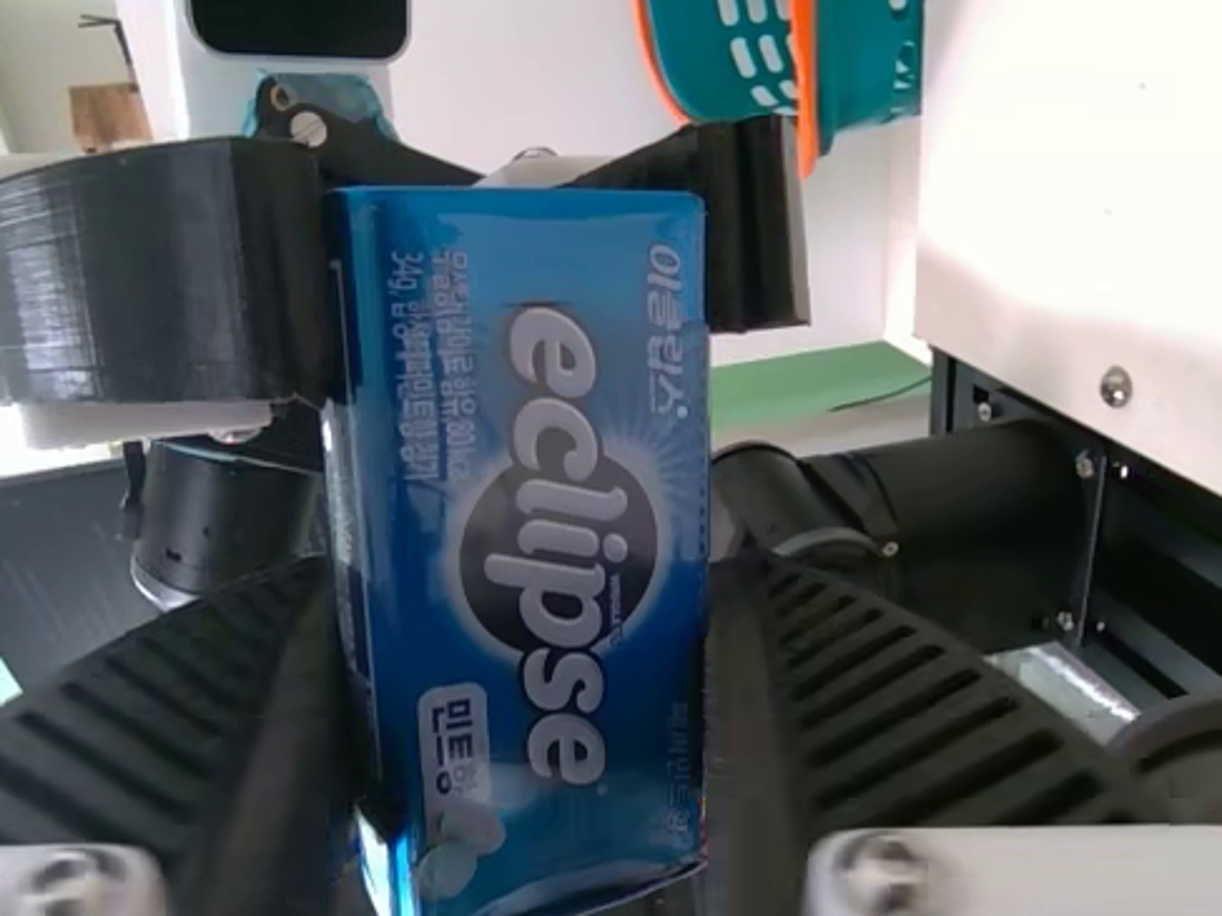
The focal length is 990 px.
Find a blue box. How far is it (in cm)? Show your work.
Position in the image: (520, 415)
Opposite edges: (342, 567), (703, 567)
Span in pixels = 703 − 342 = 361 px
Actual span ≈ 3.6 cm
Depth = focal length × actual span ÷ span in pixels = 990 × 3.6 ÷ 361 = 9.9 cm
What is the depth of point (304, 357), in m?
0.09
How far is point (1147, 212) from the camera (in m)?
0.33
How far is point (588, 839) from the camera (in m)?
0.10
